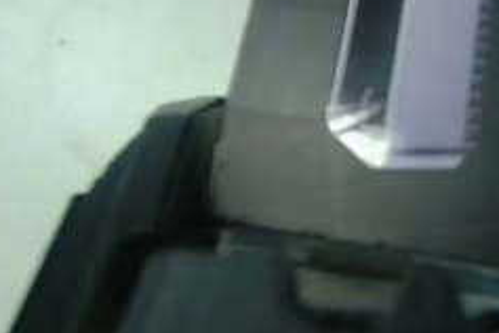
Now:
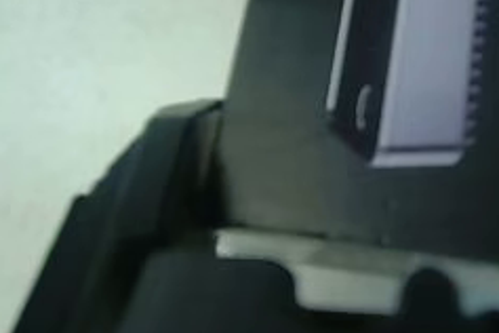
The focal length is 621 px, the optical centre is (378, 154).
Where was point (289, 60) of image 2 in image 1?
moved
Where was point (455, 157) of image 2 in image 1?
moved
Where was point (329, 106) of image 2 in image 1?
moved
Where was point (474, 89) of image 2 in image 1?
moved
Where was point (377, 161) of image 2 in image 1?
moved
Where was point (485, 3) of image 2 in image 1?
moved
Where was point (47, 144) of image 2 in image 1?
out of view
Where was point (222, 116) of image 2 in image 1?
on the gripper
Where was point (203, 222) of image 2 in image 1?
on the gripper
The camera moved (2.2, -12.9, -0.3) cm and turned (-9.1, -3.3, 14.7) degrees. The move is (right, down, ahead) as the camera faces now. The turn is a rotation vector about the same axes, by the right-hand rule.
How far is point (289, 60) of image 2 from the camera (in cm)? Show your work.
Match in image 1: it moved, so can't triangulate
Depth by eye ≈ 9.8 cm
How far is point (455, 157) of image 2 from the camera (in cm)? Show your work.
Match in image 1: it moved, so can't triangulate
Depth by eye ≈ 9.3 cm
